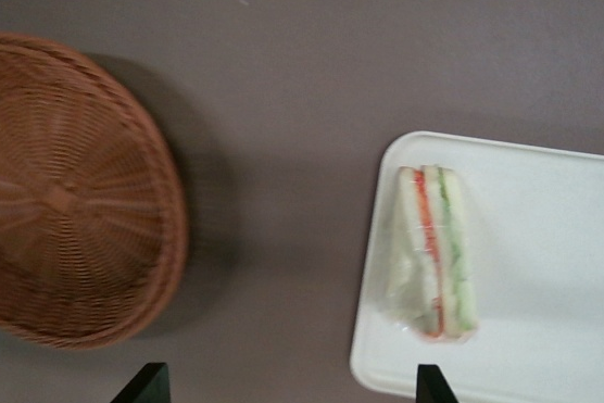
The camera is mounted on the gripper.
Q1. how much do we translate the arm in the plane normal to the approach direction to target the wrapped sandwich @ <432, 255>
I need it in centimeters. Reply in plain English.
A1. Slide 9.6cm right and 0.7cm up.

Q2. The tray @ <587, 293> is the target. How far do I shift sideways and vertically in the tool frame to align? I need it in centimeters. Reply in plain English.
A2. Go 25.3cm right and 4.0cm down.

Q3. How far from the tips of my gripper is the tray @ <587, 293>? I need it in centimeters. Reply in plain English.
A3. Close to 33.7cm.

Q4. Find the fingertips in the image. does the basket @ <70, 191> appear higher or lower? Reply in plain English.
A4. In the image, the basket @ <70, 191> appears higher than the fingertips.

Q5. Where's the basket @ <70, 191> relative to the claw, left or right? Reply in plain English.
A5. Confirmed: left.

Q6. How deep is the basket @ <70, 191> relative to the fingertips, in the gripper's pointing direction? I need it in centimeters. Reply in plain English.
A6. Still 26.0cm.

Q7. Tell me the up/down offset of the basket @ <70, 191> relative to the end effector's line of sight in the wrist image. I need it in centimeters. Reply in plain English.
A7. That's 5.2cm up, gripper frame.

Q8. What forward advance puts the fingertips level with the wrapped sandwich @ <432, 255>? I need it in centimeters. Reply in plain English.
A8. 17.0cm along the approach axis.

